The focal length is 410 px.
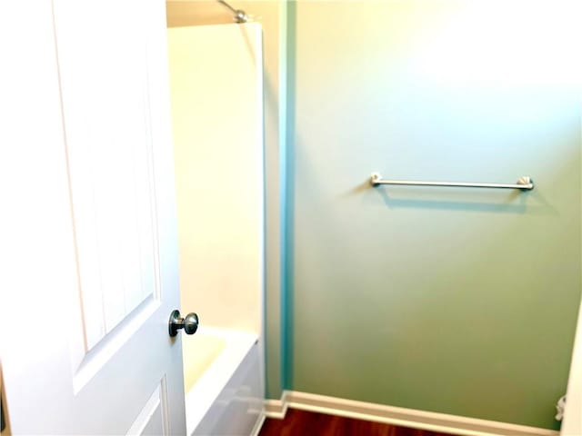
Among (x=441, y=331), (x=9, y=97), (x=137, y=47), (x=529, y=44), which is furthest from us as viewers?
(x=441, y=331)

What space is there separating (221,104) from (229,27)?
0.31 meters

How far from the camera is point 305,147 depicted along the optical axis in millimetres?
1859

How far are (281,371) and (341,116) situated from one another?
1270 mm

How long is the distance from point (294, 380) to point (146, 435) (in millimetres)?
1324

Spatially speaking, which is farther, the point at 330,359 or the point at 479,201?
the point at 330,359

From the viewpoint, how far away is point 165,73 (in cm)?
91

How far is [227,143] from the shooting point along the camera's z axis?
179cm

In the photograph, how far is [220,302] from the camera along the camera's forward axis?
1951 mm

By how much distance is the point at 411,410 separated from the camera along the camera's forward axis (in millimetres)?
2010

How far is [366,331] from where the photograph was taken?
1.98 meters

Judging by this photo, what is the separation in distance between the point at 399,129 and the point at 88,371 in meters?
1.48

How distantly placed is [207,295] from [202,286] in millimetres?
51

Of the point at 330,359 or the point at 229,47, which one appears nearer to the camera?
the point at 229,47

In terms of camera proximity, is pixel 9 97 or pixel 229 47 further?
pixel 229 47

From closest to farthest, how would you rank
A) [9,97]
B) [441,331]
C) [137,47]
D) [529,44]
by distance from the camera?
[9,97], [137,47], [529,44], [441,331]

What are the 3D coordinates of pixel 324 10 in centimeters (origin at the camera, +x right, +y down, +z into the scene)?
(14, -87, 172)

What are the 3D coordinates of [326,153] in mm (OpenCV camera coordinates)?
(157, -292, 1843)

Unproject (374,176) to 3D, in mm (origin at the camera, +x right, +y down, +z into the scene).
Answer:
(367, -183, 1809)

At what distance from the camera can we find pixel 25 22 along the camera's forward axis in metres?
0.51

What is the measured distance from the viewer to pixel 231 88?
68.0 inches

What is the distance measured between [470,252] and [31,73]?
1.72m

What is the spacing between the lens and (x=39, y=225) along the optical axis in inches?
21.8
